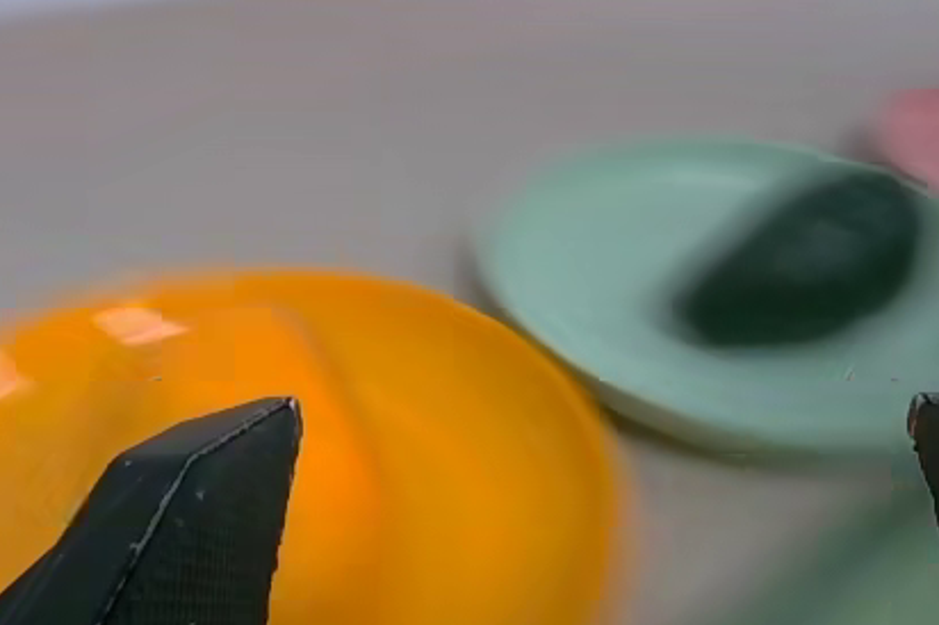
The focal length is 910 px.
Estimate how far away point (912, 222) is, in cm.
29.0
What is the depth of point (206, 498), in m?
0.077
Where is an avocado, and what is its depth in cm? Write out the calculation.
Location: (812, 263)
Opposite edges: (673, 309), (919, 227)
Size in pixels = √((919 - 673)² + (309 - 227)²) = 259 px
Real size ≈ 8.2 cm
Distance from the camera = focal length × real size / size in pixels = 910 × 8.2 / 259 = 28.8 cm
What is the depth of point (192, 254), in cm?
33.1
